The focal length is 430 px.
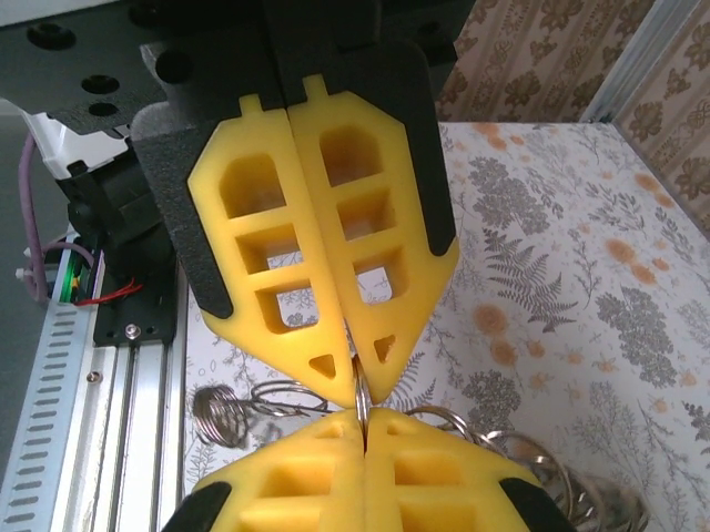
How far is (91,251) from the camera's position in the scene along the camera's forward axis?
1.564ft

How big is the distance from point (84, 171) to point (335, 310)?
0.328 m

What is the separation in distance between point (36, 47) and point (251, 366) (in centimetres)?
37.2

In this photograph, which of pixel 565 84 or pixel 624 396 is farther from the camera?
pixel 565 84

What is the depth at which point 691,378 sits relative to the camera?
475 mm

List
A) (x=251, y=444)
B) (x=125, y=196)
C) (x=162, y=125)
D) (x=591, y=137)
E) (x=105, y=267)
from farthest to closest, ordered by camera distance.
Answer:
(x=591, y=137), (x=105, y=267), (x=251, y=444), (x=125, y=196), (x=162, y=125)

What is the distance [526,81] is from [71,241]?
2.395 ft

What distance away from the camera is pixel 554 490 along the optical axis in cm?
38.4

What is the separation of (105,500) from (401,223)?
1.243 ft

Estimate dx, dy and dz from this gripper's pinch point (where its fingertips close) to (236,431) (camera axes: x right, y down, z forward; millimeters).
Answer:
(-107, 109, 282)

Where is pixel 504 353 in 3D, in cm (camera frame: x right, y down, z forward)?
(15.6, 9.3, 46.2)

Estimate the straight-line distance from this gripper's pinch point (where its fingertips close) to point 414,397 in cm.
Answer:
34.3

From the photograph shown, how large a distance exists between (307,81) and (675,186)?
830 millimetres

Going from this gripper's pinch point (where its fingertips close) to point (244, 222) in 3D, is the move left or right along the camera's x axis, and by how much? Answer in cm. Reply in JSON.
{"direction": "left", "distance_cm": 2.1}

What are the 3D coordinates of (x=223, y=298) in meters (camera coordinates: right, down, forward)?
(-0.025, 0.006, 0.079)

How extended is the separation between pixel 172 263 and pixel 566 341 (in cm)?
43.6

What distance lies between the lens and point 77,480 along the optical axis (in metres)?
0.340

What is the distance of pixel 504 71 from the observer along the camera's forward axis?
72.4 centimetres

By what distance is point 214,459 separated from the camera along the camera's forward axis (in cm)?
36.3

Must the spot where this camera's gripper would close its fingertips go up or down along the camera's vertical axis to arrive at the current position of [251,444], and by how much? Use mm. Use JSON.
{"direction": "down", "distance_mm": 120}

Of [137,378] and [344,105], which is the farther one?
[137,378]

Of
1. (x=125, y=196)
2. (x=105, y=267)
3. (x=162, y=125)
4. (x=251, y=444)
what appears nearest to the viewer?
(x=162, y=125)

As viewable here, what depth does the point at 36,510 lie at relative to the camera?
32.5 cm

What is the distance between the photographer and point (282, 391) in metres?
0.404

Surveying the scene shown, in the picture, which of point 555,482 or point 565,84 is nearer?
point 555,482

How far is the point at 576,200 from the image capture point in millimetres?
629

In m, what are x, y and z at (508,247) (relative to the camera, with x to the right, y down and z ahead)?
(0.192, -0.023, 0.552)
